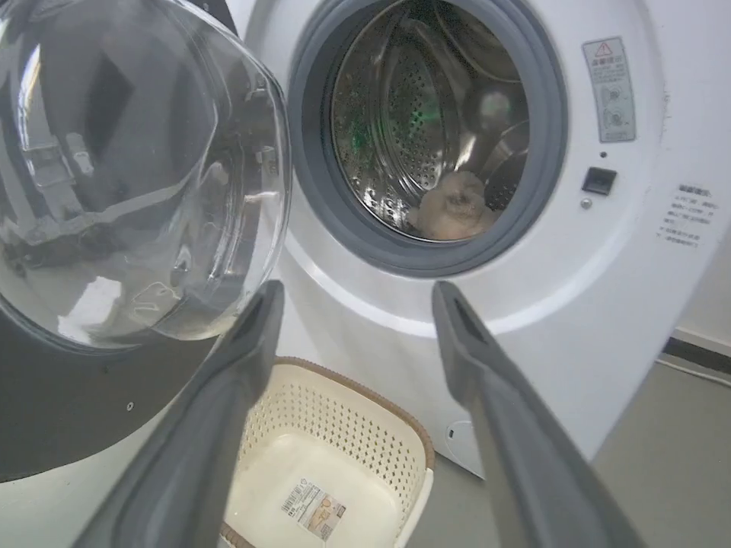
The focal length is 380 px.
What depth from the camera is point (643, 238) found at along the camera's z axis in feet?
1.05

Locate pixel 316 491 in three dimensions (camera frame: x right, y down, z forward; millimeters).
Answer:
(-75, 331, 560)

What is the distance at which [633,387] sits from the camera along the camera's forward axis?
1.242 feet

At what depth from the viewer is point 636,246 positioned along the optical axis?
0.33m

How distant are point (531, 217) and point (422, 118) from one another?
49.0 cm

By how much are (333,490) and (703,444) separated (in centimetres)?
66.5

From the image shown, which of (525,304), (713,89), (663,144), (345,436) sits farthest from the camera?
(345,436)

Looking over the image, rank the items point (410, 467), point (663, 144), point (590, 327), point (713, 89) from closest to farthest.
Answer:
point (713, 89) → point (663, 144) → point (590, 327) → point (410, 467)

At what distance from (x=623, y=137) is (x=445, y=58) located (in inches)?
19.69

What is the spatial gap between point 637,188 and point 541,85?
119 mm

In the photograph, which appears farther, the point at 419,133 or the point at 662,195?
the point at 419,133

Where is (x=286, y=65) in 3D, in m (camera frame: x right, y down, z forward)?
(-0.101, -0.268, 0.468)

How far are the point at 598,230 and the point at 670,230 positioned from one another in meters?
0.06

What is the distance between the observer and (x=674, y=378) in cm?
80.0

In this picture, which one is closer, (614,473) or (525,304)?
(525,304)

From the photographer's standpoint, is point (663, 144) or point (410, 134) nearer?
point (663, 144)

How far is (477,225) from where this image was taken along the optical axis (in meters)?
0.58

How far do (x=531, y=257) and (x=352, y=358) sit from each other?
1.080 feet

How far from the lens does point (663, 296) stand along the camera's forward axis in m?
0.33

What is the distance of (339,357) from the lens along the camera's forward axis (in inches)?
24.84

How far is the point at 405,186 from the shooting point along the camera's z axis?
0.86 metres

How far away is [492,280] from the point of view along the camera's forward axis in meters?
0.44

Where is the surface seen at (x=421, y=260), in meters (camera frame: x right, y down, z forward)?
(0.072, -0.017, 0.487)
